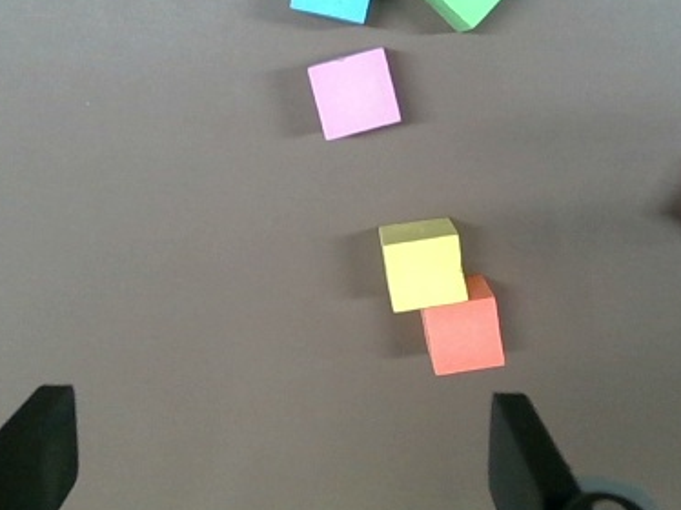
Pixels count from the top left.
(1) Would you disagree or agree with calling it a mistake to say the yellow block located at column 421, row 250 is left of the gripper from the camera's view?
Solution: agree
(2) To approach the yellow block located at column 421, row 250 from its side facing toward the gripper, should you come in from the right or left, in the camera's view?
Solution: left
